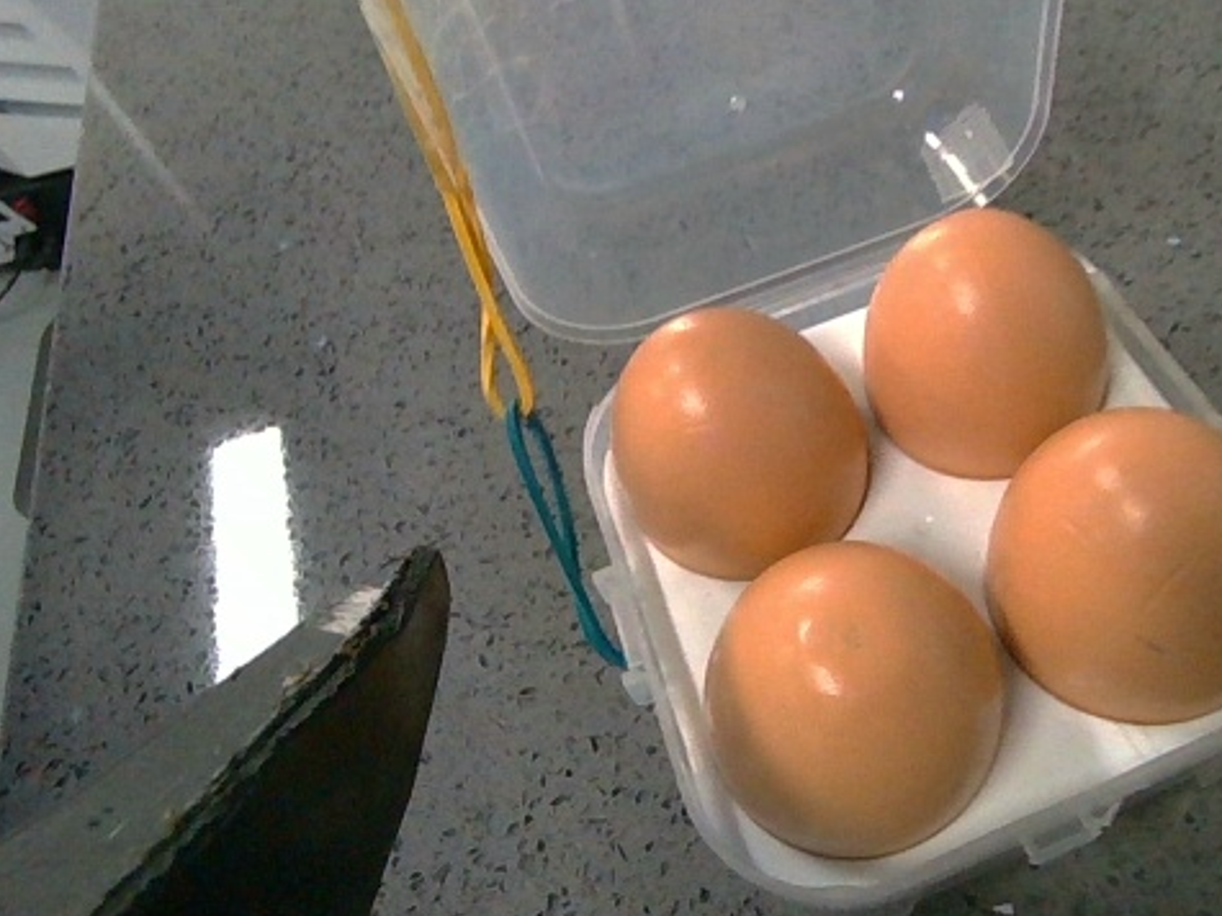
As the crow flies, the plain brown egg at [852, 693] to the box at [1148, 770] is 4.6 cm.
Side to side, the width of the plain brown egg is about 4.1 cm.
The estimated depth of the plain brown egg from the camera is 13.1 cm.
Looking through the camera, the box is about 14.1 cm away.
